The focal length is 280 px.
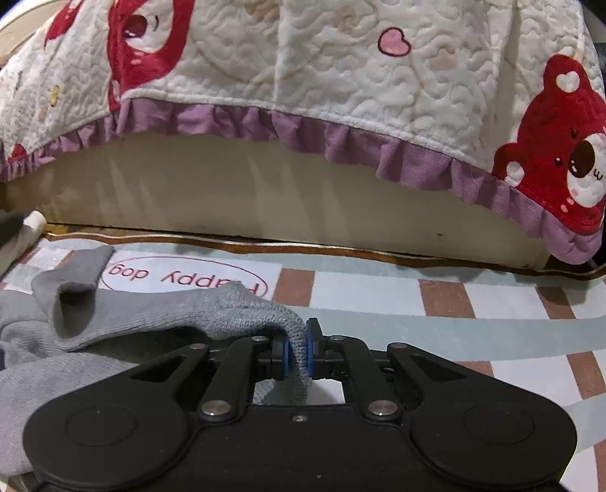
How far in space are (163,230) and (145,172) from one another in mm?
115

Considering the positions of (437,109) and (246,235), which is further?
(246,235)

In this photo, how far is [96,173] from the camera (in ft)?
1.367

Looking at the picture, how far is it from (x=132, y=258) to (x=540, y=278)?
67.7cm

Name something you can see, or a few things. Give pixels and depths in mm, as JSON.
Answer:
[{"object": "purple frill", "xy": [311, 140], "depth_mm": 316}]

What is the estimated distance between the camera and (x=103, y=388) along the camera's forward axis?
5.4 centimetres

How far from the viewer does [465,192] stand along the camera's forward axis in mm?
268

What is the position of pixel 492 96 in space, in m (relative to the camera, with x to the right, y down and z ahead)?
(0.216, -0.185, 0.218)

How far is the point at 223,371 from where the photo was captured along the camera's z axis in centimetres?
7.3

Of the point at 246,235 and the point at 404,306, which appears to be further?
the point at 246,235

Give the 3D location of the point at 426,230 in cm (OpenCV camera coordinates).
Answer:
(17.8, -4.4, 36.5)

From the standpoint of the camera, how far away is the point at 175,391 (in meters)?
0.060

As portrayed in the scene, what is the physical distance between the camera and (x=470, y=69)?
206mm

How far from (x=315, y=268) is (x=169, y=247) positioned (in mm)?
241

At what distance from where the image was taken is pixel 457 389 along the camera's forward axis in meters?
0.058

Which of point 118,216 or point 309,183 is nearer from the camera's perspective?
point 309,183

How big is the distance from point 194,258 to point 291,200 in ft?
0.547

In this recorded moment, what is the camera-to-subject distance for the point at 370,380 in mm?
69
